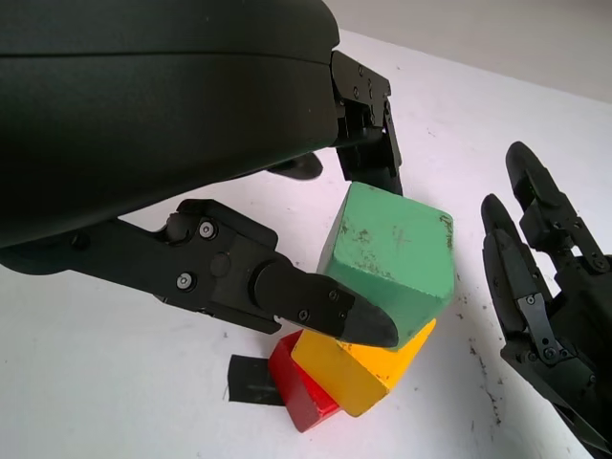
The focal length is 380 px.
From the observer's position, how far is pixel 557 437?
268 millimetres

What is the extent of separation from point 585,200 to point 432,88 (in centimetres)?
21.7

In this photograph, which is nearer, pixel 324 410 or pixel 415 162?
pixel 324 410

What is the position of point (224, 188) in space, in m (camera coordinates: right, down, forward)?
(-0.067, -0.031, 0.309)

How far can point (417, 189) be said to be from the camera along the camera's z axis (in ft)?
1.200

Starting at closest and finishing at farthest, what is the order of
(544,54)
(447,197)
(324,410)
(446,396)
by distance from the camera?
(324,410) < (446,396) < (447,197) < (544,54)

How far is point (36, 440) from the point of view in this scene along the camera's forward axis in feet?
0.632

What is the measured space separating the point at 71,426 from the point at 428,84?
0.481 metres

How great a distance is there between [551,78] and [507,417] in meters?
0.490

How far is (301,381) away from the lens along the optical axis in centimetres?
19.6

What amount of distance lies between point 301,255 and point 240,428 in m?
0.128

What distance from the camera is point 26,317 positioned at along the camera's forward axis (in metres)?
0.221

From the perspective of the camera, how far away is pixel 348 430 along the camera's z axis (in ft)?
0.772

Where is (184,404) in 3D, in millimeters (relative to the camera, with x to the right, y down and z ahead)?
(-71, 105, 219)

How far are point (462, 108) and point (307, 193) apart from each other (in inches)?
10.29

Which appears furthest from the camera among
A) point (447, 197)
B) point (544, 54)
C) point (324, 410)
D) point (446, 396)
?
point (544, 54)

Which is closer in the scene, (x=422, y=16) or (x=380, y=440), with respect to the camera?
(x=380, y=440)

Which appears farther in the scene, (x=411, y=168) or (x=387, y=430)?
(x=411, y=168)

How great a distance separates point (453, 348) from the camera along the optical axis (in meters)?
0.285

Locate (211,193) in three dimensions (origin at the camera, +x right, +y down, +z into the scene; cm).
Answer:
(-7.6, -2.6, 30.5)

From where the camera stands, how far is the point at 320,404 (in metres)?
0.190

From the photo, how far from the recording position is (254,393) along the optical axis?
0.233 m

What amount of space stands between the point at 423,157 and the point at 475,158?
7.0 cm
